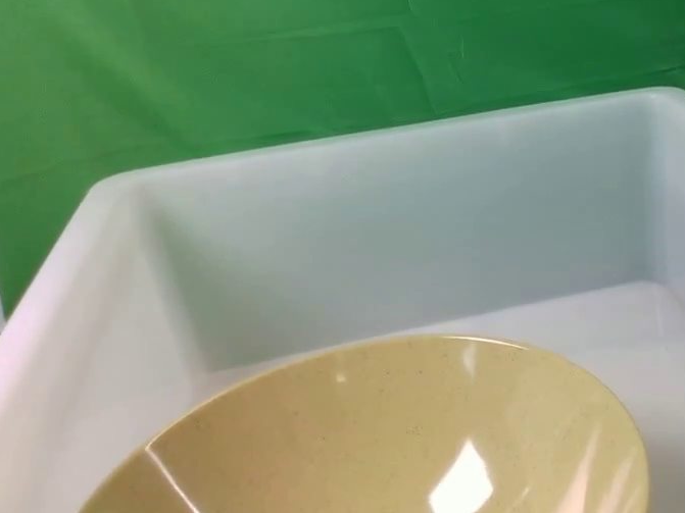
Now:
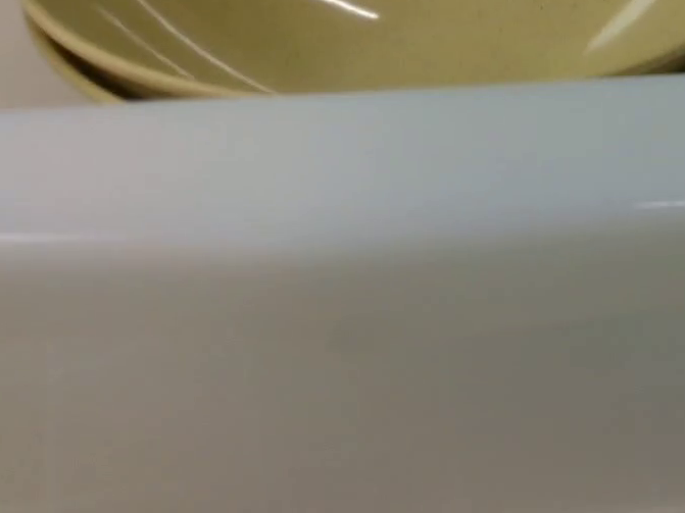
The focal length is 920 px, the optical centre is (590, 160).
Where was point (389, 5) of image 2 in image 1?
out of view
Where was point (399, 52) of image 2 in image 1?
out of view
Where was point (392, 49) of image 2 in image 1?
out of view
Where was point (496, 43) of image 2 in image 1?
out of view
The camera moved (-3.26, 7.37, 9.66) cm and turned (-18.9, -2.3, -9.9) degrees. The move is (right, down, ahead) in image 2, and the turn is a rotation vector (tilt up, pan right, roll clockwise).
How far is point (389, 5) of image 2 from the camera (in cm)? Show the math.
Match in image 1: out of view, so can't triangulate
Estimated depth ≈ 37.1 cm
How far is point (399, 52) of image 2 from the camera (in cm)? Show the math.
Match in image 1: out of view, so can't triangulate
Estimated depth ≈ 36.1 cm
